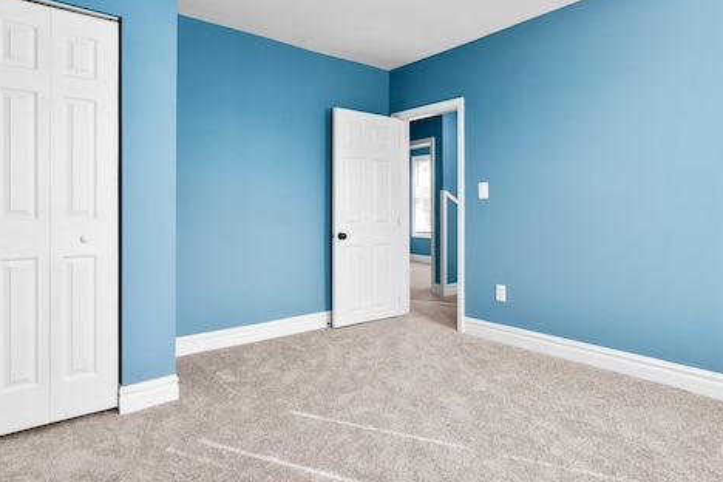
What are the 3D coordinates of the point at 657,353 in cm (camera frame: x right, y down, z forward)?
(187, 70, 270)

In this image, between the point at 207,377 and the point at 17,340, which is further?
the point at 207,377

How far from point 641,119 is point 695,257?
0.92 m

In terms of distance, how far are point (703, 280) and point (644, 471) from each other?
1.32 metres

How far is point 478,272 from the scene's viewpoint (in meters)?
3.73

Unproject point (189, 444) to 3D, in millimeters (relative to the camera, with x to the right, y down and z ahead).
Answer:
(-790, 928, 2016)

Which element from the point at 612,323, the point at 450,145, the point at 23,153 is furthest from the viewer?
the point at 450,145

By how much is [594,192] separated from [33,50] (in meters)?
3.41

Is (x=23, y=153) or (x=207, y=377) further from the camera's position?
(x=207, y=377)

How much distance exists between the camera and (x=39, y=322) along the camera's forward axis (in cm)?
212

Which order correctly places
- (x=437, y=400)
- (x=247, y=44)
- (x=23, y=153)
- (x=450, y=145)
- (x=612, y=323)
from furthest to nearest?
1. (x=450, y=145)
2. (x=247, y=44)
3. (x=612, y=323)
4. (x=437, y=400)
5. (x=23, y=153)

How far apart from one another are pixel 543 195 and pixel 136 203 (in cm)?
280

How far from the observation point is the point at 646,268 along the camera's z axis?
2725mm

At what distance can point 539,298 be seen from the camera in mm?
3302

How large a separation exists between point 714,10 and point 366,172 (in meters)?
2.74

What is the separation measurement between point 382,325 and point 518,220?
63.0 inches

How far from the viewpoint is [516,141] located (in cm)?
340

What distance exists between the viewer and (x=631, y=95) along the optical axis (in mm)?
2735

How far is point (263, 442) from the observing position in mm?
2024

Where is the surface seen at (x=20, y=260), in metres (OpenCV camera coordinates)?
(-1.63, 0.09, 2.06)

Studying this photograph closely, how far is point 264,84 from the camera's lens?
3.62 meters

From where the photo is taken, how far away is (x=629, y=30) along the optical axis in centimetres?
270
